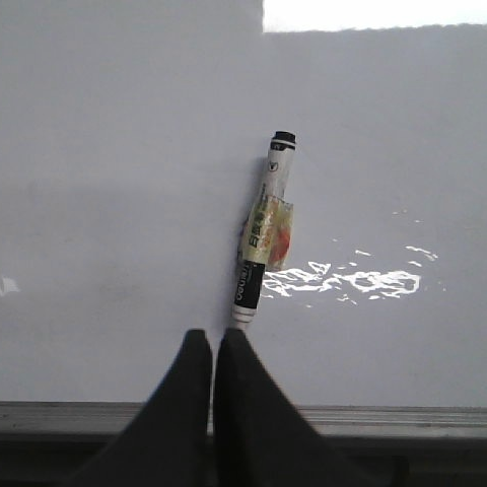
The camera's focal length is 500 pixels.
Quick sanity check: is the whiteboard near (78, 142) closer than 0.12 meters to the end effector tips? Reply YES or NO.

NO.

